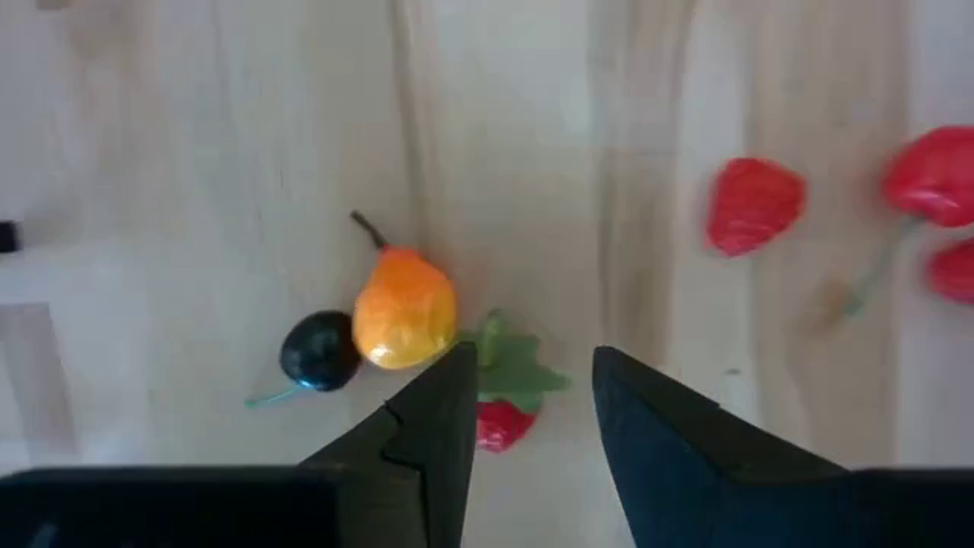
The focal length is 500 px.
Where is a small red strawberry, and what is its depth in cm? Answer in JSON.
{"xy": [948, 271], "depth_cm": 13.3}
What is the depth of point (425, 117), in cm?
15.1
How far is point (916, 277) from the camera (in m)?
0.143
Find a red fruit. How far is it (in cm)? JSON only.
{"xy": [758, 191], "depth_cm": 13.3}
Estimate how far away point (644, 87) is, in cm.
14.3
